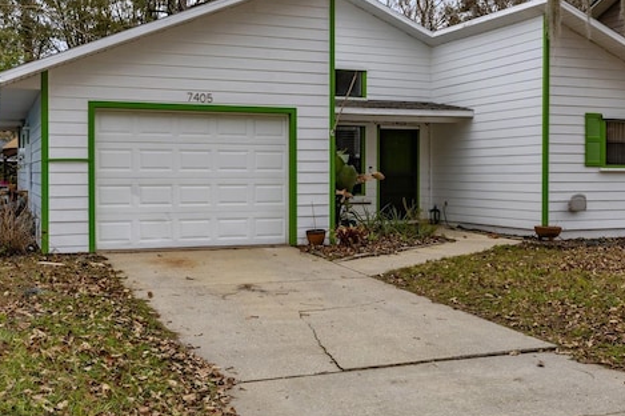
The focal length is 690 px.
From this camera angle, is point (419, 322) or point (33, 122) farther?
point (33, 122)

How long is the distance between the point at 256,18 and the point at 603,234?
285 inches

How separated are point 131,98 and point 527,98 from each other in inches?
263

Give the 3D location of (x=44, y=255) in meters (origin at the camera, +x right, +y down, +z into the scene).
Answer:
(-3.66, 0.64, 9.72)

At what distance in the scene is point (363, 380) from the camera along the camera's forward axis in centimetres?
476

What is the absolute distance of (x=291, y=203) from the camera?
10926 millimetres

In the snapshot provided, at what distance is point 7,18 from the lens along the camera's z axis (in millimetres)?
22676

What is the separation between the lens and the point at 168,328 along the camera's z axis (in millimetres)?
6075

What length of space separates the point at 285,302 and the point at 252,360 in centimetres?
199

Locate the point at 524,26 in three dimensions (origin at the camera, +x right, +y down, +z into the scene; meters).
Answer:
(3.73, -3.20, 11.87)

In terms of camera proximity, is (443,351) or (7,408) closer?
(7,408)

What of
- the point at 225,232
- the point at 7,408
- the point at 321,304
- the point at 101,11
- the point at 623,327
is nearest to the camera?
the point at 7,408

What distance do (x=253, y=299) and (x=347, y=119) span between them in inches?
259

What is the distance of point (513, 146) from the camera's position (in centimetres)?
1230

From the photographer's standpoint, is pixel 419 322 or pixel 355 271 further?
pixel 355 271

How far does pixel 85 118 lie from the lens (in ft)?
32.5

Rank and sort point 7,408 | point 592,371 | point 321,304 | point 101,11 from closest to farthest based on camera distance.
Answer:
point 7,408, point 592,371, point 321,304, point 101,11

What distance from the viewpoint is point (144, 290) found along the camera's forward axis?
7635mm

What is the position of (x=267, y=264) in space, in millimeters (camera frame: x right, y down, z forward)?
(-602, 756, 9336)

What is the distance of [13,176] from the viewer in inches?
866

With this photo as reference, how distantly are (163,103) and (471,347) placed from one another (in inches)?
253

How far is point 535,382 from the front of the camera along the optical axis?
4.67m

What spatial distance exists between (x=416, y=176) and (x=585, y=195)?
374cm
